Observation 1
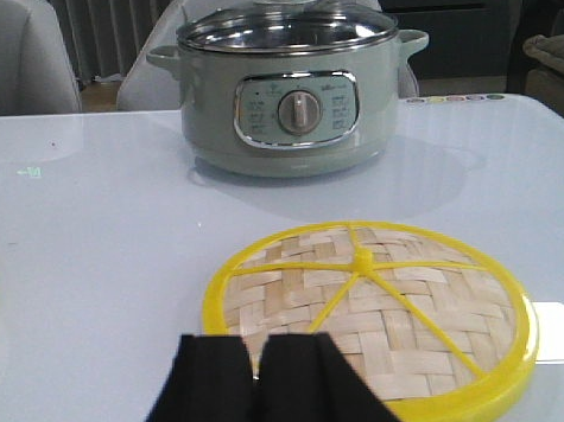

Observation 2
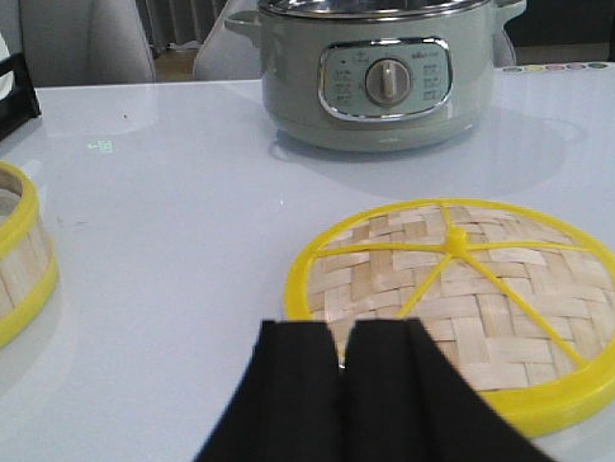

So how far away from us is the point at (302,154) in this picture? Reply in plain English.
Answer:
Seen from the camera, the point at (302,154) lies at a depth of 0.632 metres.
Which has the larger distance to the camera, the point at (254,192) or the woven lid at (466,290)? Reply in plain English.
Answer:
Out of the point at (254,192) and the woven lid at (466,290), the one further from the camera is the point at (254,192).
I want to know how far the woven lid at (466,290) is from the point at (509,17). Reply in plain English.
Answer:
Between the woven lid at (466,290) and the point at (509,17), the distance is 0.368 metres.
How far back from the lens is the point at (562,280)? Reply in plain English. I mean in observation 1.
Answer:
From where the picture was taken, the point at (562,280) is about 0.451 metres away.
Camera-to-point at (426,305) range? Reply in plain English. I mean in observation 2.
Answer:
Seen from the camera, the point at (426,305) lies at a depth of 0.355 metres.
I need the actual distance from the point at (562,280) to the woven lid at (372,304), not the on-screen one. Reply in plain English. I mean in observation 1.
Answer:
The estimated distance from the woven lid at (372,304) to the point at (562,280) is 0.174 metres.
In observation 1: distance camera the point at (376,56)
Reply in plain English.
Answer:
The depth of the point at (376,56) is 0.581 metres.
